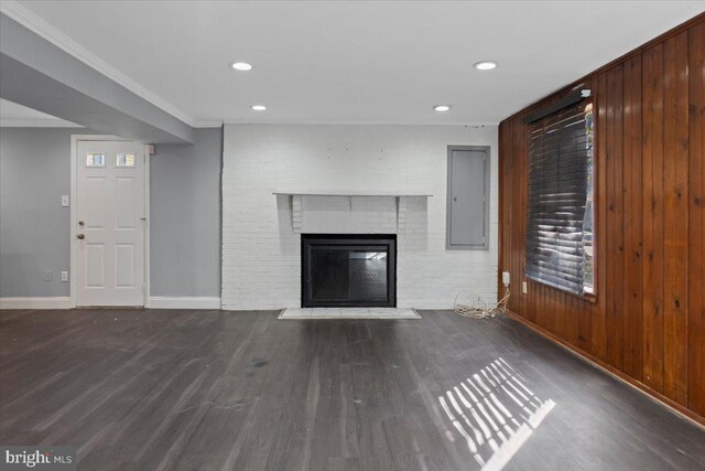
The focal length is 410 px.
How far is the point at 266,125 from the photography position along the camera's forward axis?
16.2ft

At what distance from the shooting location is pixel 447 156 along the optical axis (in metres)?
5.00

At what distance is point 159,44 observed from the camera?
2709 millimetres

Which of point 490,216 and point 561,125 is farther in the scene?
point 490,216

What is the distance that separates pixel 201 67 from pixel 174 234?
2.47 meters

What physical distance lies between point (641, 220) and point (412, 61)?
1906mm

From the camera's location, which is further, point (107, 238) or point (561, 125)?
point (107, 238)

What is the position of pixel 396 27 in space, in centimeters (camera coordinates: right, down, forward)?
(26, -125, 246)

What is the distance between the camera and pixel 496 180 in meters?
5.00

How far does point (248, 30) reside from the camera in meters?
2.51

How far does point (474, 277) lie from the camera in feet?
16.5

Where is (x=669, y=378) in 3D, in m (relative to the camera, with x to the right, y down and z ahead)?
(1.92, 0.87, 2.47)

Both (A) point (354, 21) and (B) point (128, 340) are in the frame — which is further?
(B) point (128, 340)

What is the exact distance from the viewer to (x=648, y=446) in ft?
6.68

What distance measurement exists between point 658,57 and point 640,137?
0.49m

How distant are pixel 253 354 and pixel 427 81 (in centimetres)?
272

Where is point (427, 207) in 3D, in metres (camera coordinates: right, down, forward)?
(0.93, -0.34, 5.01)

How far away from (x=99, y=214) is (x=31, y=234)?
85cm

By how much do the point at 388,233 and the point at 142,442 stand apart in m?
3.49

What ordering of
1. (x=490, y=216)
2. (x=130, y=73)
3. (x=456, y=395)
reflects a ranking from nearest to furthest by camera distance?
(x=456, y=395)
(x=130, y=73)
(x=490, y=216)

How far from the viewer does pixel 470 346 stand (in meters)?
3.62

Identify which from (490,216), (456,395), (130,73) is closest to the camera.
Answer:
(456,395)

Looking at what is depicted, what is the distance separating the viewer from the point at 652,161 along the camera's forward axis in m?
2.59
